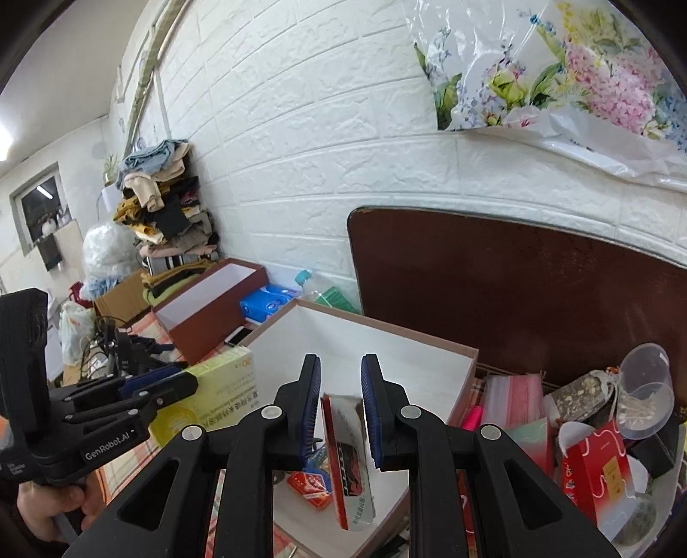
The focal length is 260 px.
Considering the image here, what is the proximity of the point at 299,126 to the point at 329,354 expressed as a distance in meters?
0.389

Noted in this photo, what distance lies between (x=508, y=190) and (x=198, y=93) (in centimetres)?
67.8

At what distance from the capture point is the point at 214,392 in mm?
173

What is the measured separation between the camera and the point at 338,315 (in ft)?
1.265

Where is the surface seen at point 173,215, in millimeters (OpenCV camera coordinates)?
(-441, -205, 570)

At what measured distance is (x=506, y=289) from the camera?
276 mm

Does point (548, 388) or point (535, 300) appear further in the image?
point (548, 388)

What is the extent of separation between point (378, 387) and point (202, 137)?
700 millimetres

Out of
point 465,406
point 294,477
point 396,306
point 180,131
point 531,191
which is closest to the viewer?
point 531,191

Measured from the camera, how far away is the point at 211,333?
0.545 metres

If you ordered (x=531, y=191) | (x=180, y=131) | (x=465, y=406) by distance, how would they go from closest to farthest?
(x=531, y=191) < (x=465, y=406) < (x=180, y=131)

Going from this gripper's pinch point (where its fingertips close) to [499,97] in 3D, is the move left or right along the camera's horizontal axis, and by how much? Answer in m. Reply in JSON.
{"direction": "right", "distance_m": 0.127}

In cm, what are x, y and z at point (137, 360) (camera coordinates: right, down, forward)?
(-44.6, 14.7, 43.7)

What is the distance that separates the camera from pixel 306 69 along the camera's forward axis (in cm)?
28.1

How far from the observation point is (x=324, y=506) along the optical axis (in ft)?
0.766

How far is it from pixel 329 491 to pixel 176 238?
0.677m

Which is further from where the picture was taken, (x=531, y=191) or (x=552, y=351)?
(x=552, y=351)

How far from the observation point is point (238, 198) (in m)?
0.547

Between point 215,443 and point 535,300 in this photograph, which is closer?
point 215,443

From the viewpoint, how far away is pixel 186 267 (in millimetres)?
667

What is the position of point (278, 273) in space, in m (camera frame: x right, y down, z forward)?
(-0.149, -0.047, 0.607)

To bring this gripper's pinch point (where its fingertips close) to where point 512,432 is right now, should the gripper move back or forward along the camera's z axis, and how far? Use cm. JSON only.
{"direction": "forward", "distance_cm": 8.5}

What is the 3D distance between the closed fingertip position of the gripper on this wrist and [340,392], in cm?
28.6

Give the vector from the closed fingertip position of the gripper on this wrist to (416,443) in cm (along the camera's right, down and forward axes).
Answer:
(1.9, 0.5, -6.7)

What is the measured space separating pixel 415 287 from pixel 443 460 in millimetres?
329

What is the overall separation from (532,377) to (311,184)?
44.6 cm

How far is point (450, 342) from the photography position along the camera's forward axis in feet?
0.909
